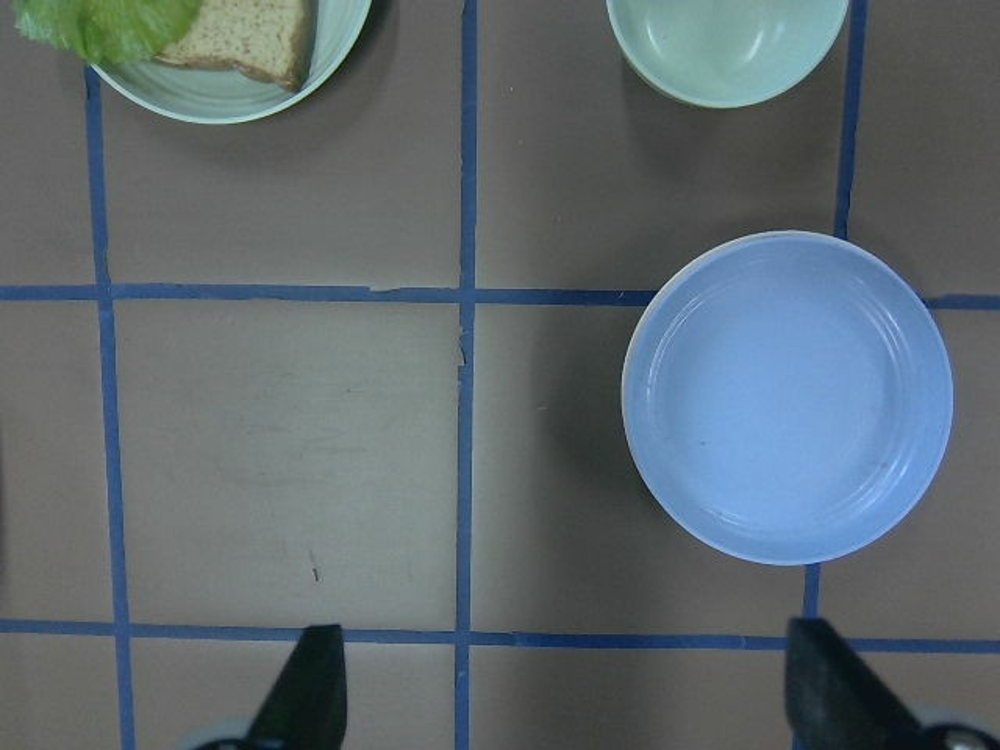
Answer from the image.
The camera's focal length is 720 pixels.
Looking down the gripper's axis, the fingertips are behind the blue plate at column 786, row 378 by 32.4 centimetres.
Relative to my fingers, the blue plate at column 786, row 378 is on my right.
